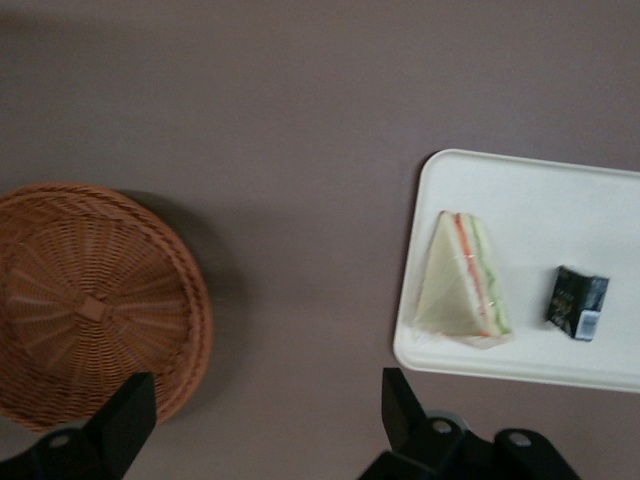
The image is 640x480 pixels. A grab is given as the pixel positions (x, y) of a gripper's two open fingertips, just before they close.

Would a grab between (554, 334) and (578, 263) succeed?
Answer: Yes

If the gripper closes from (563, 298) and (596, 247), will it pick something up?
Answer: No

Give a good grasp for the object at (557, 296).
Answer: [[554, 335], [592, 266]]

